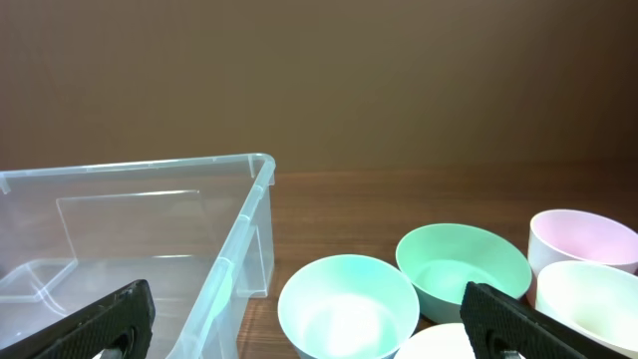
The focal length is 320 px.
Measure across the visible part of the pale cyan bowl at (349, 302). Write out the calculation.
Real size ≈ 11.7 cm
Edge pixels: (278, 306), (418, 306)
Size in pixels = 418 − 278 = 140 px
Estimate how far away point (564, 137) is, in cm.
57.2
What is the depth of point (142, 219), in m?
0.401
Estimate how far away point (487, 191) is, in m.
0.513
